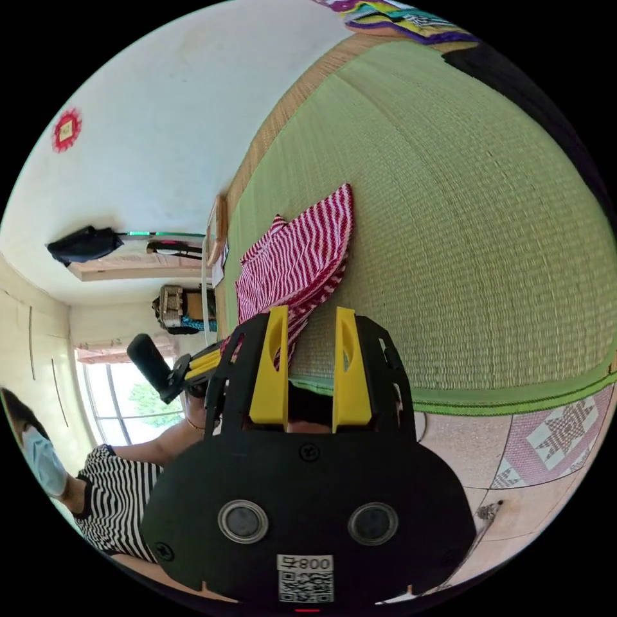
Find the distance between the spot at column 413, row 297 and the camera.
about 14.2 cm
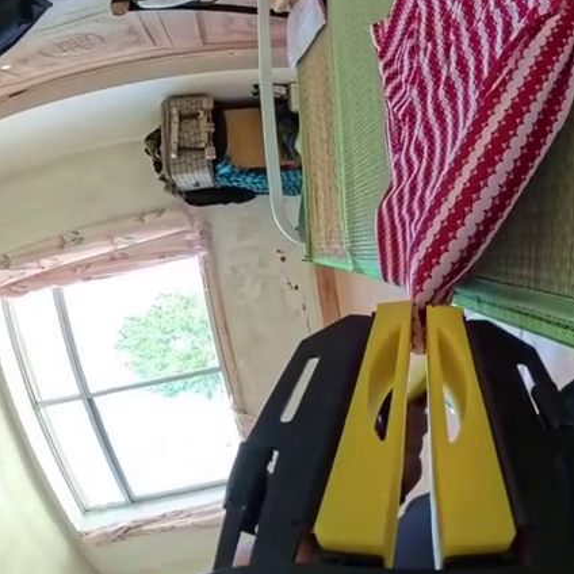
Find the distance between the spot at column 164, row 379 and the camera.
about 326.5 cm
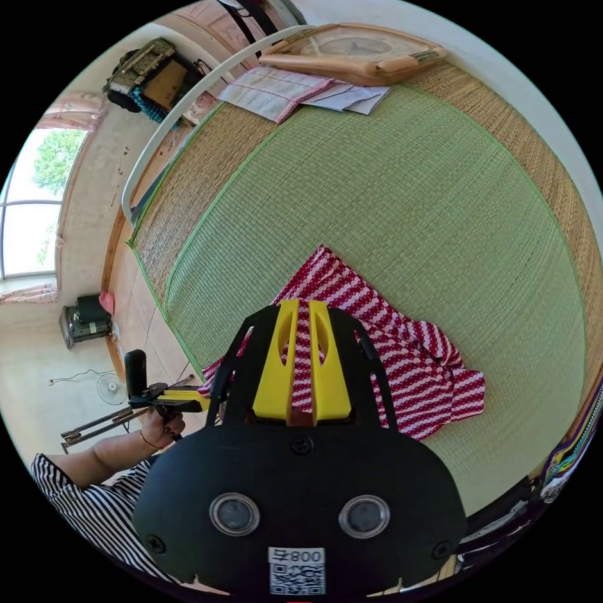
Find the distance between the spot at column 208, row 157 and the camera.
about 28.3 cm
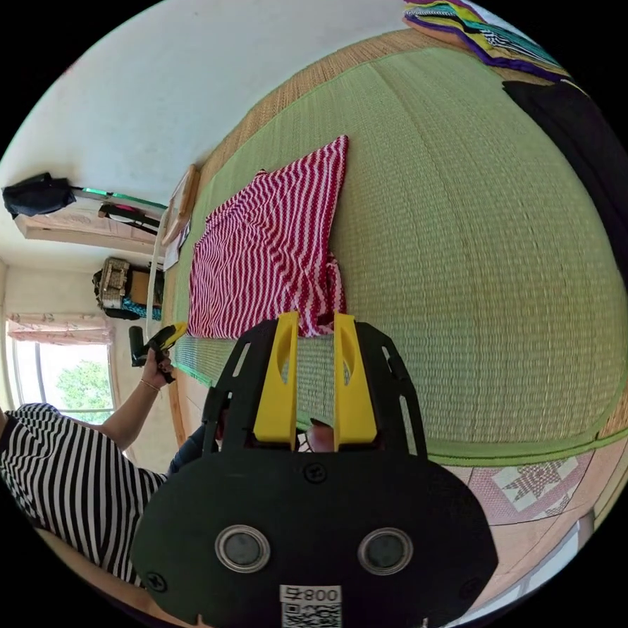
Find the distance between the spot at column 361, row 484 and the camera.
about 4.0 cm
